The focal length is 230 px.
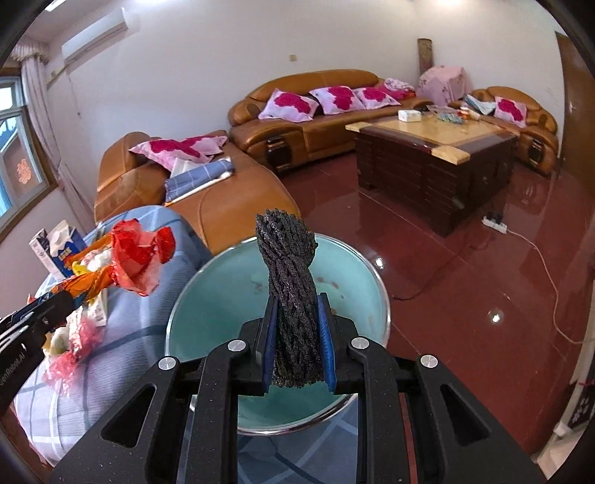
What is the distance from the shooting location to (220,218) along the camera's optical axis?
82.8 cm

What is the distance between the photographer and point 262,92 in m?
2.002

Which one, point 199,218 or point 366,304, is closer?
point 366,304

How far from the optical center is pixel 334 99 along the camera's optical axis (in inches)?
76.76

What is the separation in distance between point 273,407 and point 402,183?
1.214m

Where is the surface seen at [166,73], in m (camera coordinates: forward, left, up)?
(1.656, 1.366, 1.821)

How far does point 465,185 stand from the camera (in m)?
0.849

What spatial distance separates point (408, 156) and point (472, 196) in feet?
1.405

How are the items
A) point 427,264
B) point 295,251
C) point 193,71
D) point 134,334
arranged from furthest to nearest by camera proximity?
1. point 193,71
2. point 427,264
3. point 134,334
4. point 295,251

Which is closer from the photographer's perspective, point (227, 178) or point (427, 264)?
point (427, 264)

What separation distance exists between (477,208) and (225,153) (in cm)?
179.9

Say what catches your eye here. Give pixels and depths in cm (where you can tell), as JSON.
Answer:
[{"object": "twisted black mesh net", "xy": [290, 268]}, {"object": "open teal bin", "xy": [231, 298], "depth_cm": 29.6}, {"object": "wrapper", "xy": [138, 257], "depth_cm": 11.6}]

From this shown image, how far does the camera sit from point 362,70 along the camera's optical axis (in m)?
2.261

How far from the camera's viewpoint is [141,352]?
16.9 centimetres

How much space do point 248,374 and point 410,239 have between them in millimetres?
1171

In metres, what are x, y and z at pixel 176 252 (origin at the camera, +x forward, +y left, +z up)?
(0.275, 0.155, -0.010)

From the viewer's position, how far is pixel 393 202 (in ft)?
4.334

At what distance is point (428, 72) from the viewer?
7.767ft
